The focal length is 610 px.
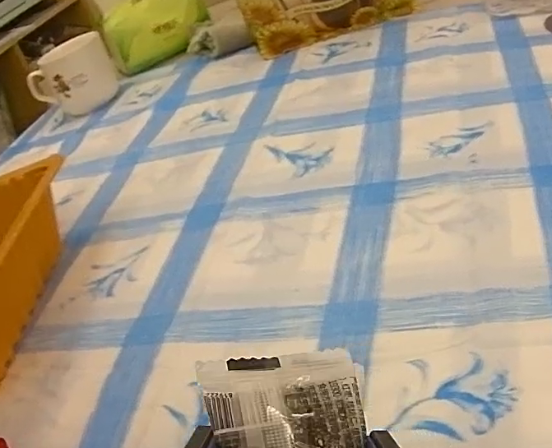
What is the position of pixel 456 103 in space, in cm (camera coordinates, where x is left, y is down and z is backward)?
(-14.0, -9.6, -46.4)

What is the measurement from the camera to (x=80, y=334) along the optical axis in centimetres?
37.4

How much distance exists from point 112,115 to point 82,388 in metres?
0.435

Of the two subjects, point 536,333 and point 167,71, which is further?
point 167,71

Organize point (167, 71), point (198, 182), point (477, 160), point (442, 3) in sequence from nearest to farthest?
point (477, 160) → point (198, 182) → point (442, 3) → point (167, 71)

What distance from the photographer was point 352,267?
1.135ft

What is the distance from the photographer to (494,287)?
0.298 meters

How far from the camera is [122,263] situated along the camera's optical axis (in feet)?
1.396

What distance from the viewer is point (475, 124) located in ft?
1.409

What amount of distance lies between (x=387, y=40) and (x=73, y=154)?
351 mm

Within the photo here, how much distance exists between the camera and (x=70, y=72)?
2.302 feet

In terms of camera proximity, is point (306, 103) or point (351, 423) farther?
point (306, 103)

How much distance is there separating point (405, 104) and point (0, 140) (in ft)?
3.852

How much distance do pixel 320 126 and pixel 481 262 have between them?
22.0cm

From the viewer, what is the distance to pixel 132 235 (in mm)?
452

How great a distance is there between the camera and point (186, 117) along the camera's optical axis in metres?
0.608

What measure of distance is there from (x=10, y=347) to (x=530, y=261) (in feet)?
1.067

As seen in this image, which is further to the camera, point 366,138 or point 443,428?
point 366,138

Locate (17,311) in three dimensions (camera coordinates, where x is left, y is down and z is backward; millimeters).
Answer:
(176, 56, -390)

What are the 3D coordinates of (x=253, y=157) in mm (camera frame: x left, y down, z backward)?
(18, -53, -489)

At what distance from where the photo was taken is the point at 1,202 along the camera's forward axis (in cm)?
47.2

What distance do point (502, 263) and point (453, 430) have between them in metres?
0.107

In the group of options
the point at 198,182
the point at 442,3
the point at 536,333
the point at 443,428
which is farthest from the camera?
the point at 442,3
